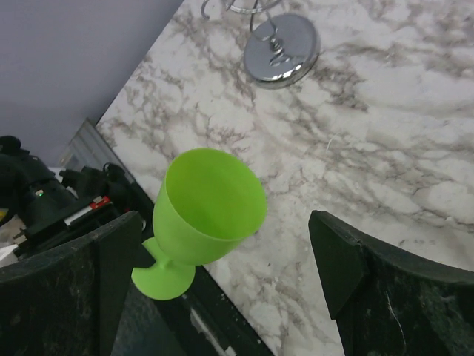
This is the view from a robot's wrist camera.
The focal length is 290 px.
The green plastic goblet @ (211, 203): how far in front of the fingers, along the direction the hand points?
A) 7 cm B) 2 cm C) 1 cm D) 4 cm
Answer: A) 7 cm
